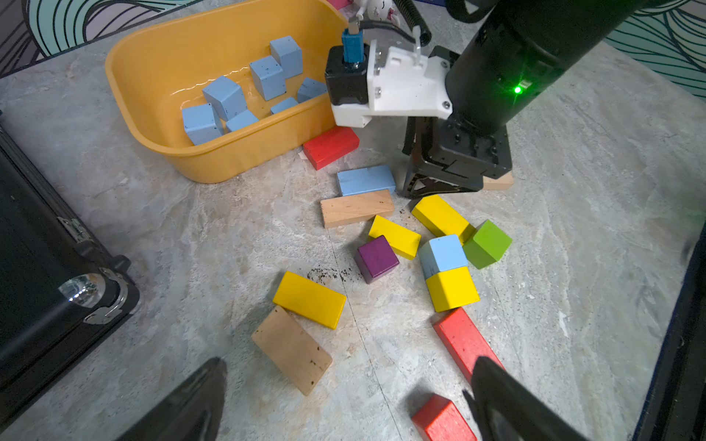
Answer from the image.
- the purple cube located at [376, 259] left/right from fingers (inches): 1.0 to the right
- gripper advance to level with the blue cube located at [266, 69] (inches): 10.9
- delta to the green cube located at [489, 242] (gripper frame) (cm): 13.5 to the right; 3.4 down; 14.2 forward
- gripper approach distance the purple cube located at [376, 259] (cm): 12.2
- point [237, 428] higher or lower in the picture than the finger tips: lower
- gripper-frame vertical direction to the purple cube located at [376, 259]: down
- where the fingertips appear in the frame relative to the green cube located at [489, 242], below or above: below
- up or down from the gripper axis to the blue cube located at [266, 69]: up
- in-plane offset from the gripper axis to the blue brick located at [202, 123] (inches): 6.0 to the left; 2.4 up
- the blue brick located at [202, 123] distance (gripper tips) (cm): 26.6
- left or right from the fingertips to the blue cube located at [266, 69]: left
